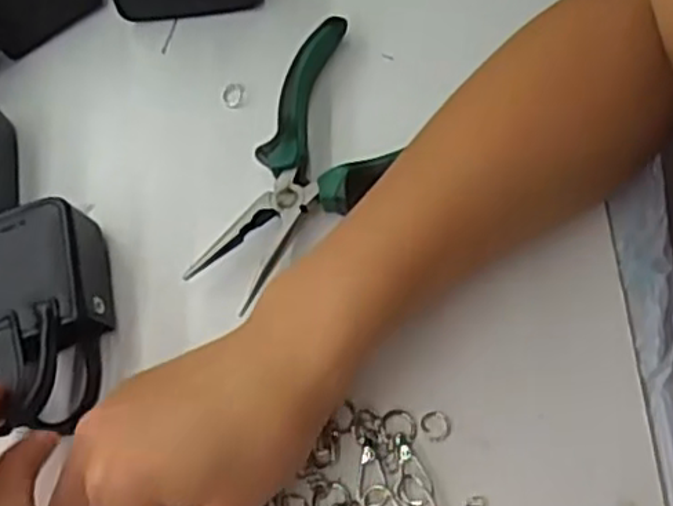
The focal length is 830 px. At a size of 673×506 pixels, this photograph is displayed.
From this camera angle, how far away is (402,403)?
0.36 metres

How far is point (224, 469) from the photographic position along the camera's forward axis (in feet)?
1.00

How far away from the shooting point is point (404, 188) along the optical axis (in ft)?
1.10

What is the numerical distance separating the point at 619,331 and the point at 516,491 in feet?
0.27

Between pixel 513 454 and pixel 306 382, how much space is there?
101mm

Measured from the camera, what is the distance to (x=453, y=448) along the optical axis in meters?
0.35

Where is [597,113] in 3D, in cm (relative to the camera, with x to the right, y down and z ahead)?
(11.1, -5.9, 34.3)

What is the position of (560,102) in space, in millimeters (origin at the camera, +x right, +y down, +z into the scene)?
(94, -63, 340)

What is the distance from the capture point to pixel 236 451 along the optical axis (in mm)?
305

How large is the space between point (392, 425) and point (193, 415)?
0.300ft

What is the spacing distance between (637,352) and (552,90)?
0.12 metres

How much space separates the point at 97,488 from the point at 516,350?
0.18 m

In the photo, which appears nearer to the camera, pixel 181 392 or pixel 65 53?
pixel 181 392

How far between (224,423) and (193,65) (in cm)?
22.3

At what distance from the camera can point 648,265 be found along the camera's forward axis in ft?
1.21

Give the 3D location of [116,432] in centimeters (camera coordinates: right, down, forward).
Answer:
(-7.8, 6.4, 30.7)

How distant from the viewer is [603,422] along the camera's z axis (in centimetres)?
34.6

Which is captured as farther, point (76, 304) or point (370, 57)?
point (370, 57)

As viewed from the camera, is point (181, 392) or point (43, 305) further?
point (43, 305)

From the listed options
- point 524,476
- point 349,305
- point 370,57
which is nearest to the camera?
point 349,305

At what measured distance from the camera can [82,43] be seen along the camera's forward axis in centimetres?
47.1

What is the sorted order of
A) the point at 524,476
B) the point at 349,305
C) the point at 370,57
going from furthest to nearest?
the point at 370,57 → the point at 524,476 → the point at 349,305

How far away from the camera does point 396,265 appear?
12.26 inches
